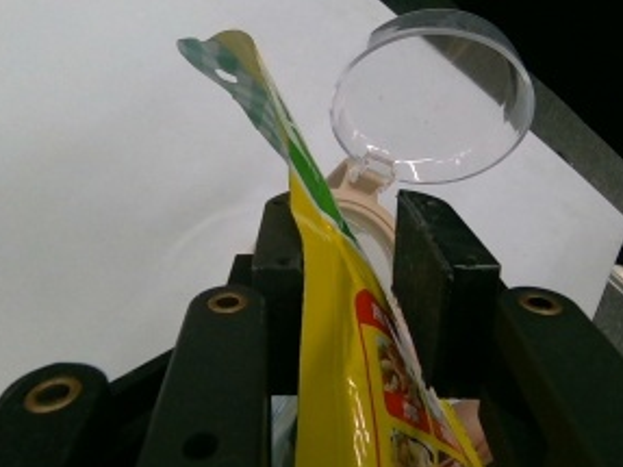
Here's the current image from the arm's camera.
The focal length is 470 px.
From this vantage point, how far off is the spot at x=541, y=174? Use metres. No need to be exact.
0.41 m

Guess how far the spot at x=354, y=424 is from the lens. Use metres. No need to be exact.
0.07 m

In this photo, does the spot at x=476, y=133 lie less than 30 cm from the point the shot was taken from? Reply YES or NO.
YES

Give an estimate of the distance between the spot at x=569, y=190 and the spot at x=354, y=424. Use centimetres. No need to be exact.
42 cm

